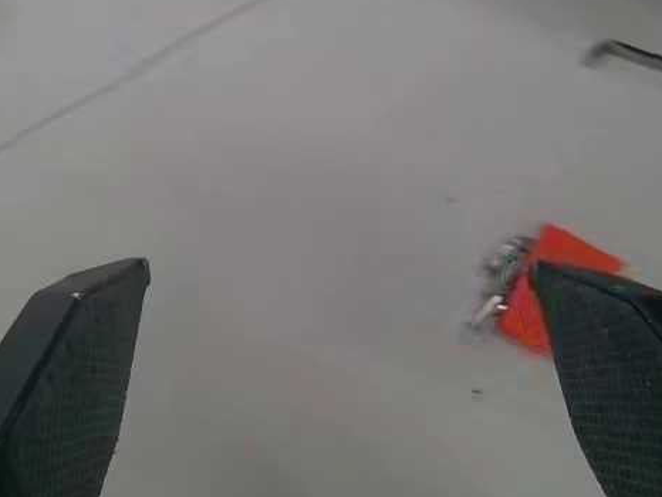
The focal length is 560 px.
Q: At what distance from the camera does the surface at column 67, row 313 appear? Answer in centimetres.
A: About 6.8 cm from the camera.
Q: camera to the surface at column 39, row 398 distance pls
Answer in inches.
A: Somewhere near 2.3 in.
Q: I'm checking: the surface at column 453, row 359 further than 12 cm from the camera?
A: Yes
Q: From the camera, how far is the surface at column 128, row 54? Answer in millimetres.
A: The camera is 264 mm from the surface at column 128, row 54.
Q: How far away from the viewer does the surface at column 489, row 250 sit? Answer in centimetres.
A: That's 20.2 cm.
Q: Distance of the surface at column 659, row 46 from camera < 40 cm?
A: Yes
